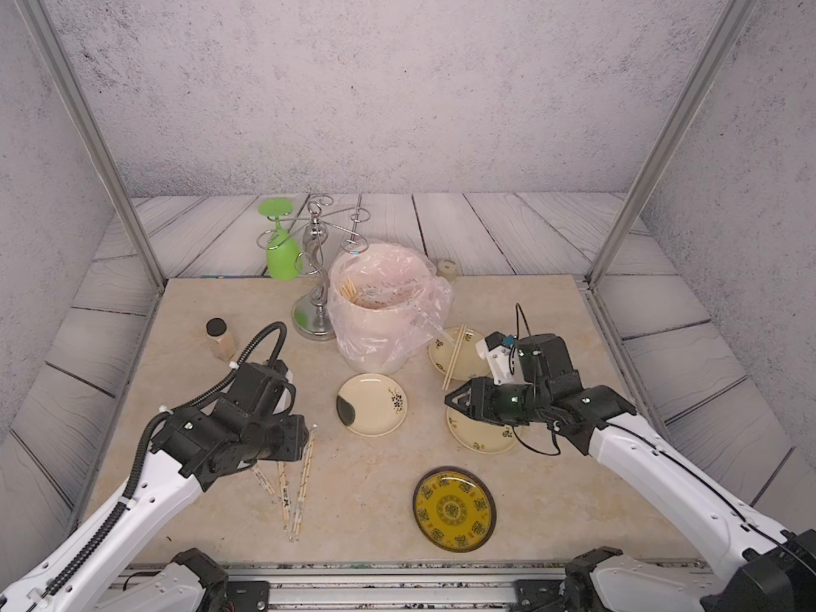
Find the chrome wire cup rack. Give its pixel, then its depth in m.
(319, 219), 0.925 m
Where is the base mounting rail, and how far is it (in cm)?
(341, 597), 75.7 cm
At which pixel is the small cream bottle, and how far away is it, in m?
(448, 267), 1.111 m
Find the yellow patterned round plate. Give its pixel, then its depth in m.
(455, 509), 0.848 m
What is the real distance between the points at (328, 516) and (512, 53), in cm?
92.0
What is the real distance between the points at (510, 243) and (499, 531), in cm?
69.6
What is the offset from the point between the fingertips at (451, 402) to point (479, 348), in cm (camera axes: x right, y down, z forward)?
4.2, -9.6, -2.8
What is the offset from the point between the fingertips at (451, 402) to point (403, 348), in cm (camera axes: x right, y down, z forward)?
-7.4, -8.9, 7.7
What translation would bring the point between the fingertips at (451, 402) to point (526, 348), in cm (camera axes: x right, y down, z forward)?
7.1, -10.7, -15.9
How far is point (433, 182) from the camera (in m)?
1.06
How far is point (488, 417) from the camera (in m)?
0.70
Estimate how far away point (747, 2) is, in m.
0.76
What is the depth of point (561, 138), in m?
0.97
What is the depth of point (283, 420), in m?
0.67
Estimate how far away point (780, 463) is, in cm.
73.7
